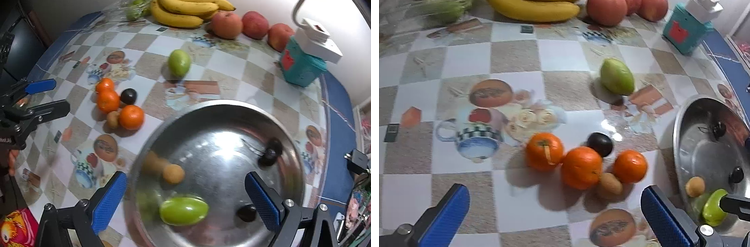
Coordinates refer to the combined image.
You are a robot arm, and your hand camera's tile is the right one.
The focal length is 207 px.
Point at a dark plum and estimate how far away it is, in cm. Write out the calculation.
Position in the image: (600, 143)
Edge pixels: (588, 136), (612, 151)
Size in the image = √((612 - 588)² + (151 - 136)²) = 28 px
Real size ≈ 2.9 cm
Depth = focal length × real size / size in the image = 207 × 2.9 / 28 = 21.4 cm
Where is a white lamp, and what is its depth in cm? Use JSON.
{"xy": [703, 5], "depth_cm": 24.5}
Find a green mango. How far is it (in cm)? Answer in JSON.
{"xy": [616, 77], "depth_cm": 24.1}
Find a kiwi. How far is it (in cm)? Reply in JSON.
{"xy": [609, 184], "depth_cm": 18.5}
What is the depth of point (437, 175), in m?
0.18
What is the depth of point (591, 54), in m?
0.29
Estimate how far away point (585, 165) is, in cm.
17.7
